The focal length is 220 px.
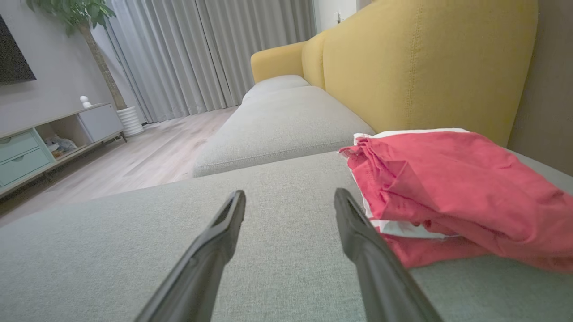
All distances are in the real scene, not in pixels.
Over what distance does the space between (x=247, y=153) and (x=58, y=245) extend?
0.414 metres

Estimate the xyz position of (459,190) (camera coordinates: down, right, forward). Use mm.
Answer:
(8, 125, 158)

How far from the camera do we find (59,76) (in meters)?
2.255

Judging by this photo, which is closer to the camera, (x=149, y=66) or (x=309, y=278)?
(x=309, y=278)

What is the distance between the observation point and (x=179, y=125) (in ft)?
9.832

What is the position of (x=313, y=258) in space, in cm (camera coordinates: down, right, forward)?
(7.6, 2.5, 21.0)

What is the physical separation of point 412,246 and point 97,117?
308.2 cm

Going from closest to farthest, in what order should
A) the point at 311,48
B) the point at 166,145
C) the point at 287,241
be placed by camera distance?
the point at 287,241 < the point at 311,48 < the point at 166,145

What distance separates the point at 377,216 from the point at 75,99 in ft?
11.357

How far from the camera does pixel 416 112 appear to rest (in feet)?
1.714

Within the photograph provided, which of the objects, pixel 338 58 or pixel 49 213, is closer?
pixel 49 213

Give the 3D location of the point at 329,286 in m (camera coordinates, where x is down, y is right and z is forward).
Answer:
(0.090, 0.036, 0.184)

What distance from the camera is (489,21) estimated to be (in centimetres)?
42.0

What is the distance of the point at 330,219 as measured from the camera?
0.250 m

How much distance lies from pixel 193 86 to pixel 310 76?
227.5 centimetres

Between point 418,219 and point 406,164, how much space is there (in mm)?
42

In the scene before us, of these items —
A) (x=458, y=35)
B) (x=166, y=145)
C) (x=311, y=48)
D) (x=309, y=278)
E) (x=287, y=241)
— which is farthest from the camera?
(x=166, y=145)

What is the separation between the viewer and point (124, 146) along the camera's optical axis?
8.257ft

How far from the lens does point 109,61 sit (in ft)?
9.828

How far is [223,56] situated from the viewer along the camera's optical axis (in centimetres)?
322.3

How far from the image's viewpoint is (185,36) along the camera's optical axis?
308.7 cm

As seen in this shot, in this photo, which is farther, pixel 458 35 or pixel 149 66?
pixel 149 66

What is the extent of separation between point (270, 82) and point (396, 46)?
1.773m
